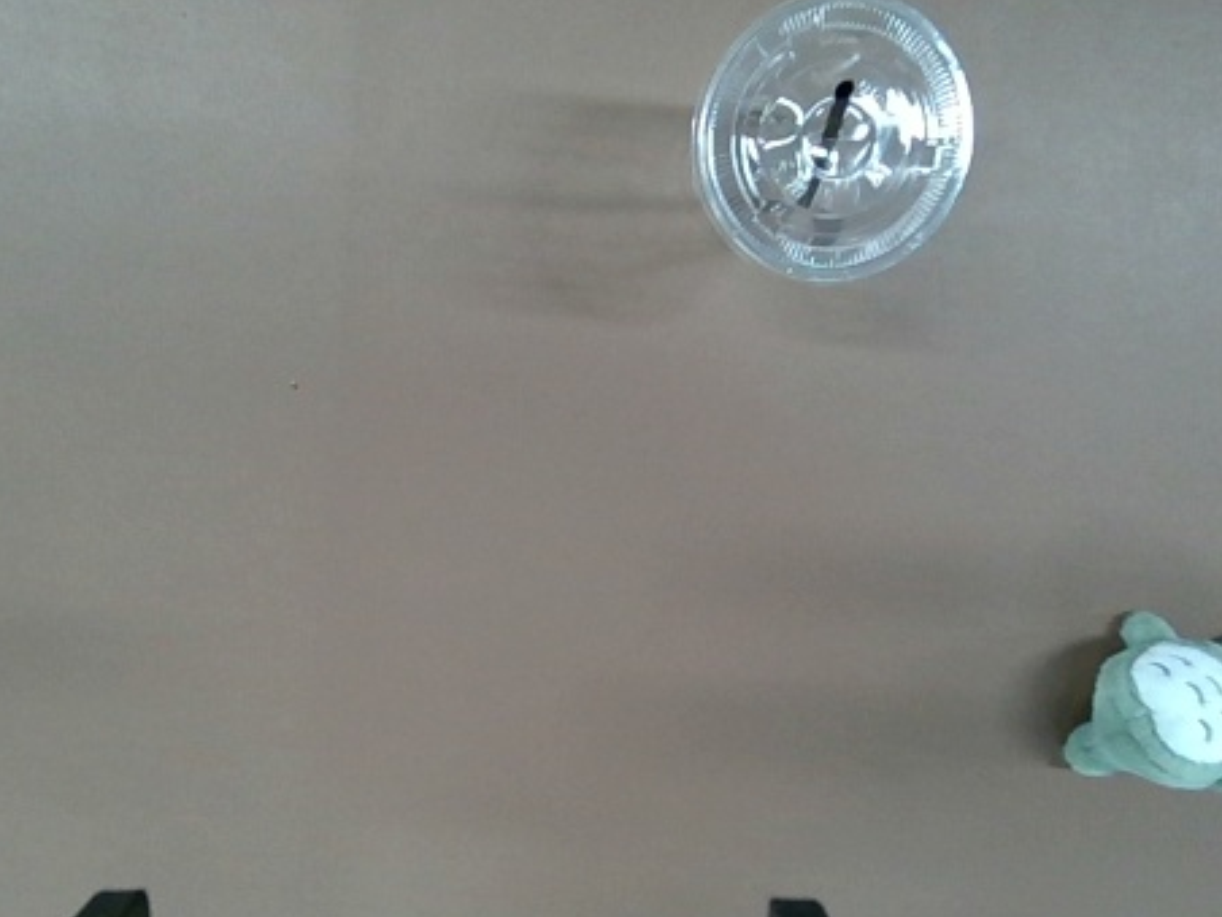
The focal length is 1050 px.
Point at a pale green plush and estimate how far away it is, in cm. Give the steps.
Position in the image: (1185, 712)
Opposite edges: (1170, 784), (1197, 641)
Apparent size = √((1197 - 1170)² + (784 - 641)²) = 146 px
Physical size ≈ 7.4 cm
Distance = focal length · physical size / apparent size = 1050 · 7.4 / 146 = 53.2 cm
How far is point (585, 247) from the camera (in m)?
0.52
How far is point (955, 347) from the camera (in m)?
0.53
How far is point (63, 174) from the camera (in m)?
0.50
